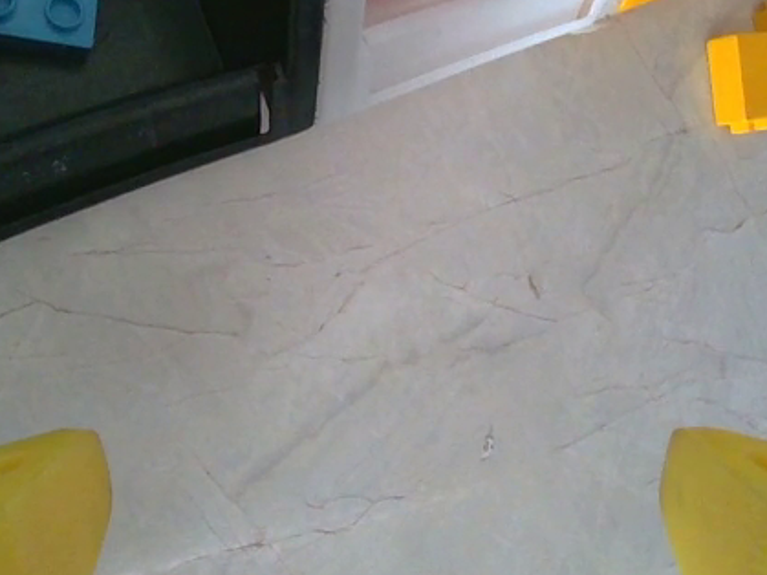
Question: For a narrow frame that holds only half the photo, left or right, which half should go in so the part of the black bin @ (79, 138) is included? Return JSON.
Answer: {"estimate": "left"}

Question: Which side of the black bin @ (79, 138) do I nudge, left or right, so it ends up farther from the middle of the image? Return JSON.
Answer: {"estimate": "right"}

